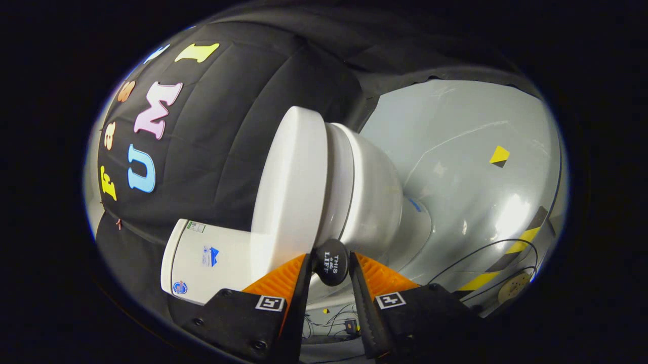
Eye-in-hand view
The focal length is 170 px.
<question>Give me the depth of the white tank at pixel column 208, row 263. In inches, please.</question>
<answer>11.4 inches.</answer>
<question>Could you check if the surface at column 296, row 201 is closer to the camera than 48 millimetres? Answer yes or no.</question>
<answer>No.</answer>
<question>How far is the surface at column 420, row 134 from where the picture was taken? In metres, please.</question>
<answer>0.398 metres.</answer>
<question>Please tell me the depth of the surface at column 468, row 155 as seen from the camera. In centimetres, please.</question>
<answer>26.7 centimetres.</answer>
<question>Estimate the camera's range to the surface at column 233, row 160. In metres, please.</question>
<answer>0.658 metres.</answer>
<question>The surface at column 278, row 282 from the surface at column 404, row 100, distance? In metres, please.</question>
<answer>0.669 metres.</answer>
